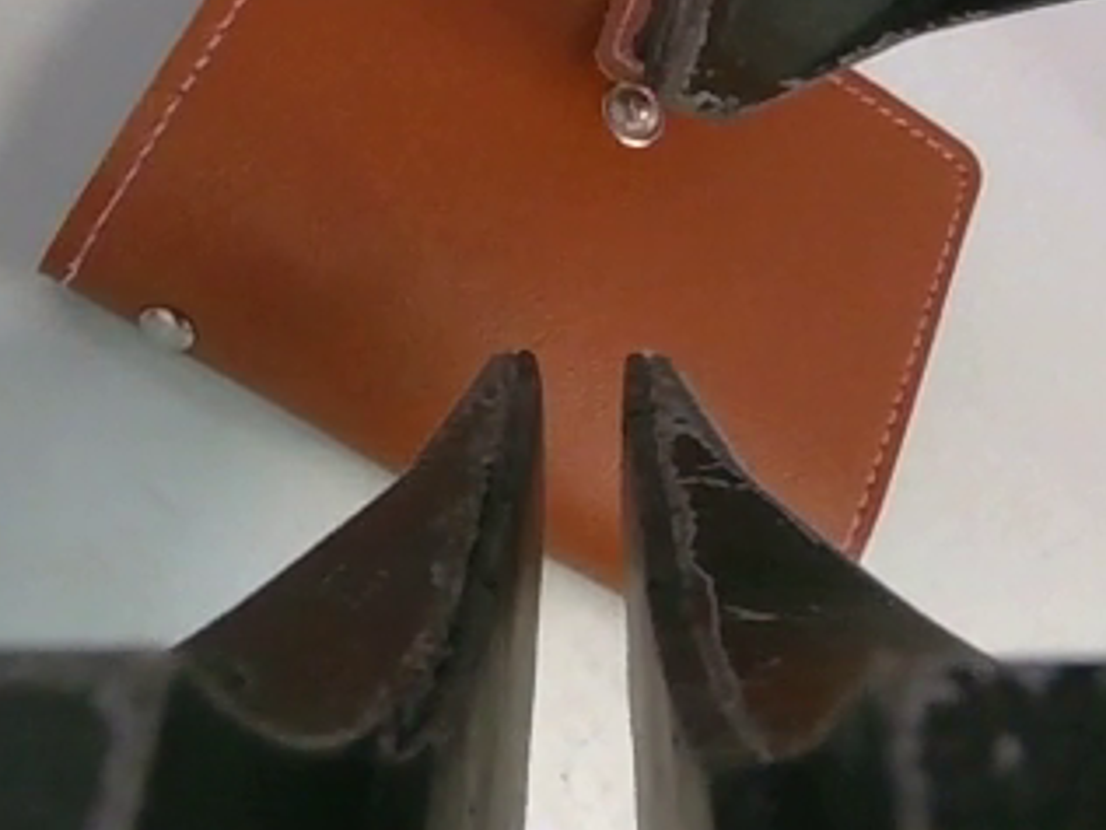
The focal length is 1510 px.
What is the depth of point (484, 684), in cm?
7.7
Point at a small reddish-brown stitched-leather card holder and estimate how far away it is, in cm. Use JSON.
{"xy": [376, 211], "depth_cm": 18.0}
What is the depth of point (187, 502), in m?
0.176
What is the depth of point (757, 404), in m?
0.194
